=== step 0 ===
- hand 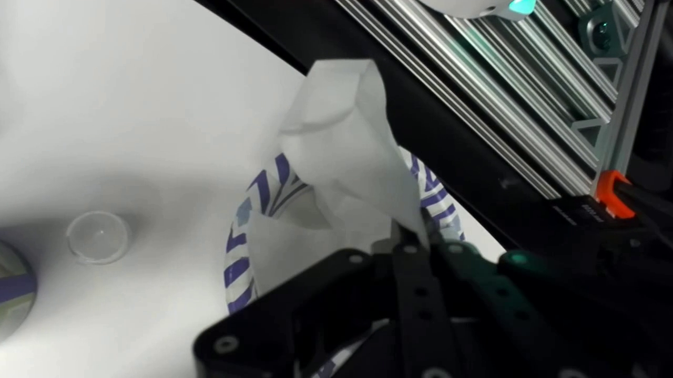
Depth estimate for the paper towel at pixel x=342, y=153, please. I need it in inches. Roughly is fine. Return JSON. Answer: {"answer_in": 6}
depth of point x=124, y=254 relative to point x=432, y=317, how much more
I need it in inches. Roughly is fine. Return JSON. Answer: {"answer_in": 4}
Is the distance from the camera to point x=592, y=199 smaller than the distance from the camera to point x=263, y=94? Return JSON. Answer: {"answer": false}
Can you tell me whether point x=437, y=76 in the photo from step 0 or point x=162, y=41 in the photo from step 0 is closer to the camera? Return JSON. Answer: {"answer": "point x=162, y=41 in the photo from step 0"}
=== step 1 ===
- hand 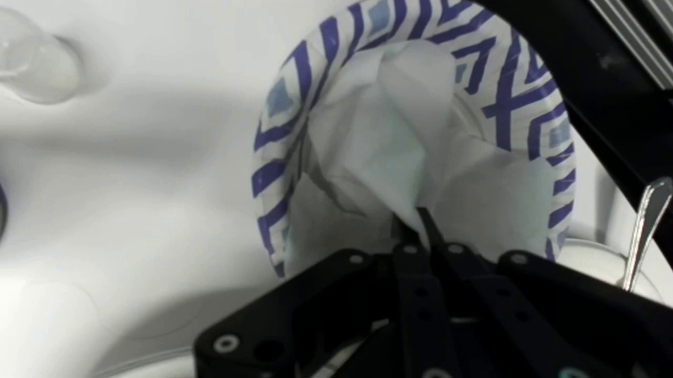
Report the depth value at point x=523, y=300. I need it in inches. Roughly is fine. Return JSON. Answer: {"answer_in": 4}
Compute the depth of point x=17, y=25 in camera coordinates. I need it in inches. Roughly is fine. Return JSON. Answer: {"answer_in": 5}
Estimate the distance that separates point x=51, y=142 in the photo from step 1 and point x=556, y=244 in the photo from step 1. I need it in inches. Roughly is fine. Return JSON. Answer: {"answer_in": 8}
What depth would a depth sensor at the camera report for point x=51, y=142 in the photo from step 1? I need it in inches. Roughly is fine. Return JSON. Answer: {"answer_in": 6}
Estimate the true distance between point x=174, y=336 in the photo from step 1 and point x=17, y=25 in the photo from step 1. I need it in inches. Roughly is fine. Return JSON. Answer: {"answer_in": 5}
